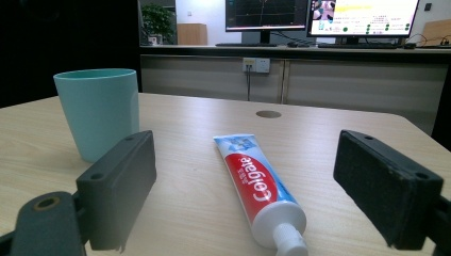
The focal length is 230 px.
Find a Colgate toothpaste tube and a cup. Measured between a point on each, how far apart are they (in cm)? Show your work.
Colgate toothpaste tube: pixel (274, 212), depth ≈ 14.8 cm
Cup: pixel (98, 92), depth ≈ 23.6 cm
Gap across the image ≈ 18.6 cm
Depth gap = 23.6 − 14.8 = 8.8 cm
Total distance = √(gap across the image² + depth gap²) = √(18.6² + 8.8²) = 20.6 cm
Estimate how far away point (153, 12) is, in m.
2.640
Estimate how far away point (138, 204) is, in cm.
8.0
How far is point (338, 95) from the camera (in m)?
1.379
